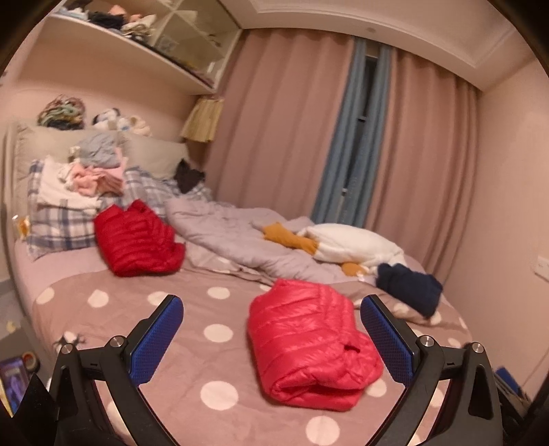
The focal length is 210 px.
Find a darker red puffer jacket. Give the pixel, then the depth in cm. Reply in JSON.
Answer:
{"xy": [137, 240], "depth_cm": 53.9}

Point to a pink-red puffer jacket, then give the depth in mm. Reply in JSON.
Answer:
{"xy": [309, 340], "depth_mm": 293}

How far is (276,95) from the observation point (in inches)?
53.10

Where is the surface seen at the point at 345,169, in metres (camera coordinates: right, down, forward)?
(0.462, -0.407, 1.272)

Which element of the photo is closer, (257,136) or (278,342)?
(278,342)

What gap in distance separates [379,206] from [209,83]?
157.5cm

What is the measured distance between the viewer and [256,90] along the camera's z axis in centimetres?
137.3

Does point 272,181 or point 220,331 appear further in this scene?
point 272,181

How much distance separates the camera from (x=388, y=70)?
1.051 m

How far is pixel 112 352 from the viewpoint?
5.2 cm

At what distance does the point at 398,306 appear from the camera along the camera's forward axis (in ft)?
2.033

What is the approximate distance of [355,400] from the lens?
25.3 centimetres

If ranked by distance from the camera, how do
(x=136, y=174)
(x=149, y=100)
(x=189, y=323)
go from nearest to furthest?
1. (x=189, y=323)
2. (x=136, y=174)
3. (x=149, y=100)

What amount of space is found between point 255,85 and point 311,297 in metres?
1.627

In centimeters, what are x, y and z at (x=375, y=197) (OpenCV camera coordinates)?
(63.9, -22.5, 120.7)

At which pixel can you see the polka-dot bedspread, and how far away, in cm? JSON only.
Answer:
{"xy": [130, 309], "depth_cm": 39.6}

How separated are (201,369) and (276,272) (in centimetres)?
44.6

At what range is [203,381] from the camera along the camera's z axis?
0.965ft

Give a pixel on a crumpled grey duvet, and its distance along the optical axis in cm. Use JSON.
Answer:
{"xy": [240, 240], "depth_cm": 90.2}

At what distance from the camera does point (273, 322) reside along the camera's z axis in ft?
1.109

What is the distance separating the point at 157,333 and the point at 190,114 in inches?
74.74

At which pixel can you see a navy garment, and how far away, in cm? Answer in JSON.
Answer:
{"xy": [408, 288], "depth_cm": 63.1}
